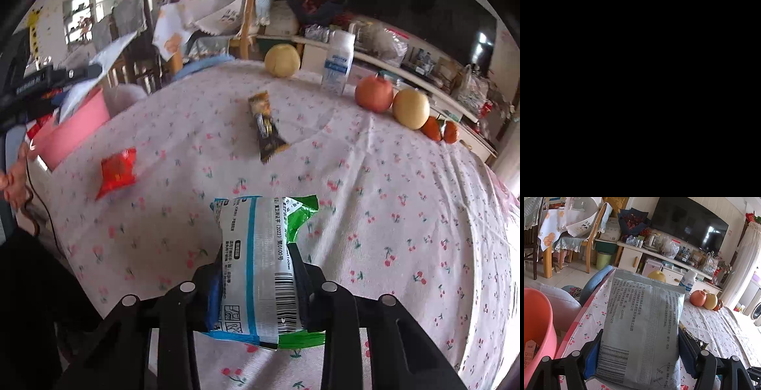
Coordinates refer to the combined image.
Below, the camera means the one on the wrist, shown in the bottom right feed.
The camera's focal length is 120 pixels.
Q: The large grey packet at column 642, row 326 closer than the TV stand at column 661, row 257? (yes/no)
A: yes
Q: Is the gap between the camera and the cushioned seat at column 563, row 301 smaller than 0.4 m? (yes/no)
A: yes
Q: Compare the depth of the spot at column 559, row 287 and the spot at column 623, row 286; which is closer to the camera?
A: the spot at column 623, row 286
